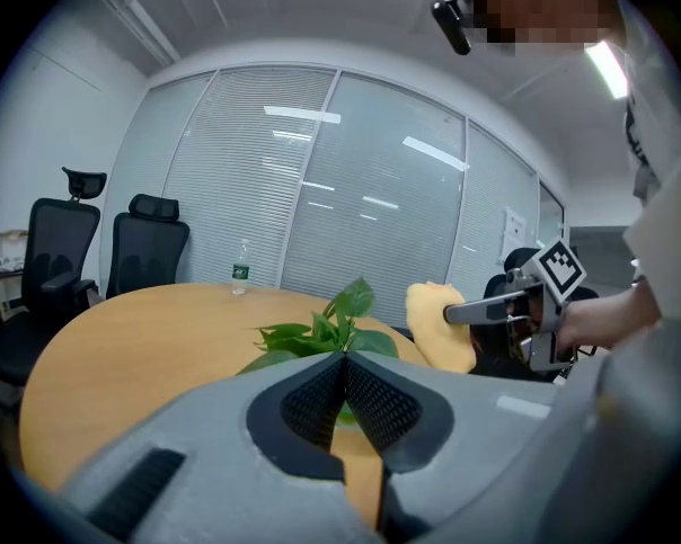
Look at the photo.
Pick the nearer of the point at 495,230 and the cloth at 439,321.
cloth at 439,321

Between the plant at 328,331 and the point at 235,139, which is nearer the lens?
plant at 328,331

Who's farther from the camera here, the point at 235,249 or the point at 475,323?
point at 235,249

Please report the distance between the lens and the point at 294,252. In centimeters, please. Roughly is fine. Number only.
99

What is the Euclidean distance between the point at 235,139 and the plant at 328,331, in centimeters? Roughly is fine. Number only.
137

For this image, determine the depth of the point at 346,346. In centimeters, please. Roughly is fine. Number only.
19

